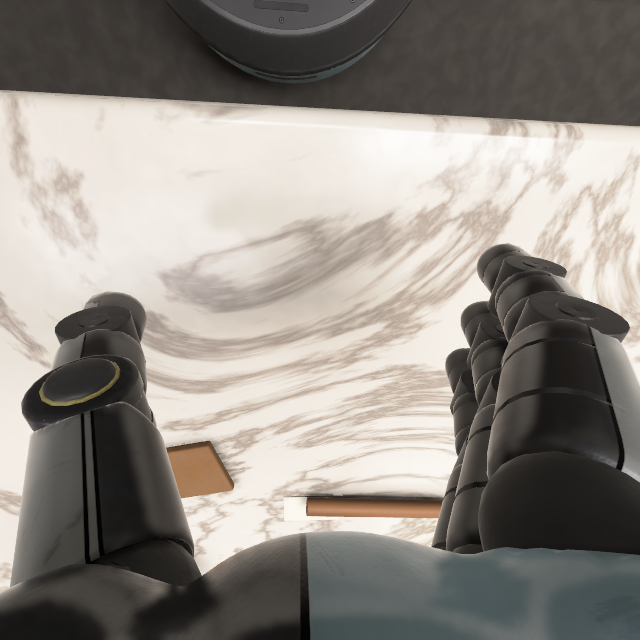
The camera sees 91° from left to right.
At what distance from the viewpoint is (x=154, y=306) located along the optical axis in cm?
26.7

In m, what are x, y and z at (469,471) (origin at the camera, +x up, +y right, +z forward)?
(-0.040, 0.040, 0.082)

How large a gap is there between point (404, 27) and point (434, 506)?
1.054 metres

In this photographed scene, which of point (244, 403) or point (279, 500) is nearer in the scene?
point (244, 403)

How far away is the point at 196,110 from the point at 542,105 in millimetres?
1092

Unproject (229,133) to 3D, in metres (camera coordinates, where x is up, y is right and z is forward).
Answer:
(0.123, -0.060, 0.204)

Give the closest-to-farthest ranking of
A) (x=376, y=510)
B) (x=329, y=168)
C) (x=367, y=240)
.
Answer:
(x=329, y=168), (x=367, y=240), (x=376, y=510)

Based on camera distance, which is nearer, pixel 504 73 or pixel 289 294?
pixel 289 294

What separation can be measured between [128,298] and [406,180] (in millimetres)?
194

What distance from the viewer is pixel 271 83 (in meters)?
0.825

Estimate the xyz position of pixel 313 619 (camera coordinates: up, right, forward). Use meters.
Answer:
(-0.023, -0.001, 0.024)

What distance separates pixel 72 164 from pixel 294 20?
0.553m

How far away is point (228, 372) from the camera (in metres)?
0.308

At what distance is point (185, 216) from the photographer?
23.0cm

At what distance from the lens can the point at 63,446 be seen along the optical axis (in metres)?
0.073

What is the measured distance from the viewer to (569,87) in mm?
861

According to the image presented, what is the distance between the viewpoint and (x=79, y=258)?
24.2 cm

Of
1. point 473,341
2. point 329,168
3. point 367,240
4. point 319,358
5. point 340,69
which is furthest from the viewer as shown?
point 340,69

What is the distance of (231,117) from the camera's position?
7.91 inches

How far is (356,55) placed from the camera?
2.125 ft

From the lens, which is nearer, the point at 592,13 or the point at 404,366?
the point at 404,366

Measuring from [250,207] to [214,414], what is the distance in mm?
223

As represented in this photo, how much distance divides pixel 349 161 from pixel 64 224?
0.213 meters
